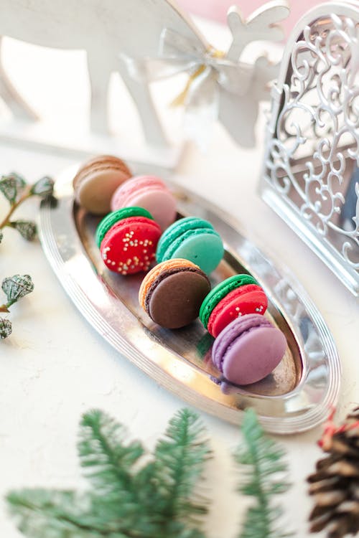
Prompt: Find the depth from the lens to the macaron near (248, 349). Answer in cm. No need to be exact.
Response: The depth is 50 cm.

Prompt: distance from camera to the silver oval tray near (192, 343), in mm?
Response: About 541 mm from the camera.

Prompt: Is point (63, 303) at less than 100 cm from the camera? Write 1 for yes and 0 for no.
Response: 1

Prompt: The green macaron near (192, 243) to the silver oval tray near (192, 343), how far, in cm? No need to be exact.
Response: It's about 6 cm.

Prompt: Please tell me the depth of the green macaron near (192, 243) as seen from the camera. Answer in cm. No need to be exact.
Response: I'd estimate 55 cm.

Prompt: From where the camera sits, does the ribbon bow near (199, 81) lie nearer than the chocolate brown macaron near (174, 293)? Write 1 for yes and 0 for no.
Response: 0

